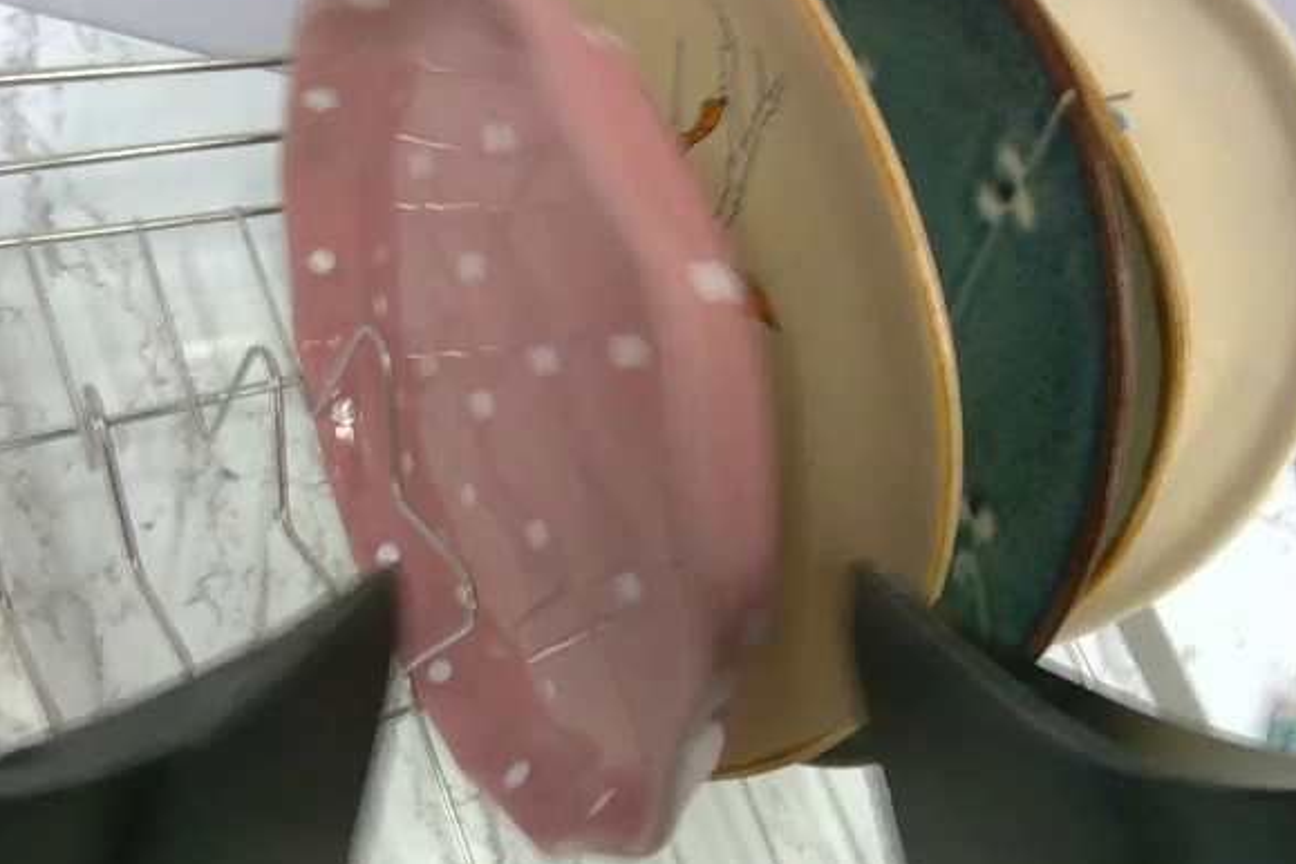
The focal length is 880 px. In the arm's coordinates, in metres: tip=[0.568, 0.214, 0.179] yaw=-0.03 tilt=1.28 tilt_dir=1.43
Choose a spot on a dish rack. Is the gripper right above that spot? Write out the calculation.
Dish rack: at (130, 511)
Going straight down, the gripper lands at: (461, 705)
Error right in the picture ≈ -0.106 m
Error up in the picture ≈ 0.053 m
Picture right, in the arm's axes = (cos(yaw), sin(yaw)) = (cos(-0.03), sin(-0.03)) = (1.000, -0.030)
Picture up, in the arm's axes = (-sin(yaw), cos(yaw)) = (0.030, 1.000)
Move = error right × picture right + error up × picture up = -0.106 × (1.000, -0.030) + 0.053 × (0.030, 1.000) = (-0.104, 0.056) m
Target = tip + move = (0.568, 0.214) + (-0.104, 0.056) = (0.464, 0.270) m
Distance to move = √((-0.104)² + 0.056²) = 0.118 m
Lined up (within 0.02 m)? 0.118 ≥ 0.02, so no
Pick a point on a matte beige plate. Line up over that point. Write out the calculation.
Matte beige plate: at (753, 72)
Going straight down, the gripper lands at: (461, 705)
Error right in the picture ≈ 0.010 m
Error up in the picture ≈ 0.081 m
Picture right, in the arm's axes = (cos(yaw), sin(yaw)) = (cos(-0.03), sin(-0.03)) = (1.000, -0.030)
Picture up, in the arm's axes = (-sin(yaw), cos(yaw)) = (0.030, 1.000)
Move = error right × picture right + error up × picture up = 0.010 × (1.000, -0.030) + 0.081 × (0.030, 1.000) = (0.012, 0.081) m
Target = tip + move = (0.568, 0.214) + (0.012, 0.081) = (0.580, 0.295) m
Distance to move = √(0.012² + 0.081²) = 0.082 m
Already lined up (within 0.02 m)? 0.082 ≥ 0.02, so no
